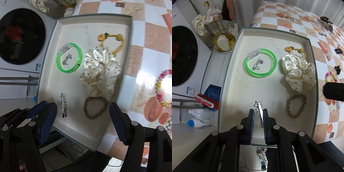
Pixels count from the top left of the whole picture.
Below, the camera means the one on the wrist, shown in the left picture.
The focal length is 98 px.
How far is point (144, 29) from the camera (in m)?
0.164
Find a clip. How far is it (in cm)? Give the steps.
Position in the image: (64, 105)
Endpoints: (62, 92), (65, 117)
Span in the image = √((65 - 62)² + (117 - 92)²) = 25 px
Real span ≈ 6.5 cm
Depth = focal length × real span / span in the image = 98 × 6.5 / 25 = 25.5 cm
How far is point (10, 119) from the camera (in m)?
0.149
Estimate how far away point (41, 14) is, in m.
0.708
